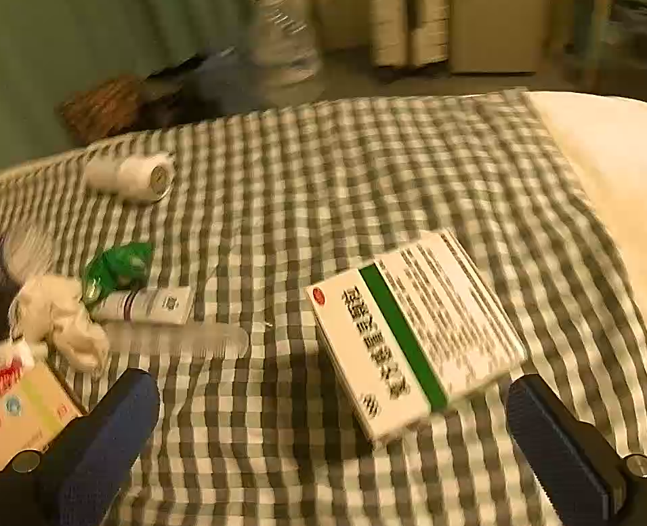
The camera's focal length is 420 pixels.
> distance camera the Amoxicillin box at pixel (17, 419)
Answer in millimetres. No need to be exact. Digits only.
238
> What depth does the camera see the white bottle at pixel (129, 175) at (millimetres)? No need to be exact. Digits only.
352
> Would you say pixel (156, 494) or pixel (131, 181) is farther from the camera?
pixel (131, 181)
